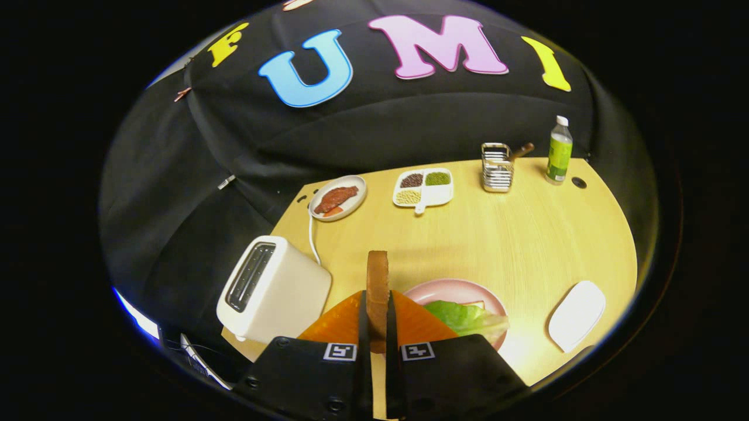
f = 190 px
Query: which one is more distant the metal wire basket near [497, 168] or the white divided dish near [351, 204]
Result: white divided dish
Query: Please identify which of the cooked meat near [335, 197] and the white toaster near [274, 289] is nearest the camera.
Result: white toaster
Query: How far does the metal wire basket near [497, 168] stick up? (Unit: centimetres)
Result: 10.6
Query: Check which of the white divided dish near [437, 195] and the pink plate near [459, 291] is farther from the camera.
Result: white divided dish
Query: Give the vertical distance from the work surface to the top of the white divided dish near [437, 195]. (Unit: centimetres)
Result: 1.9
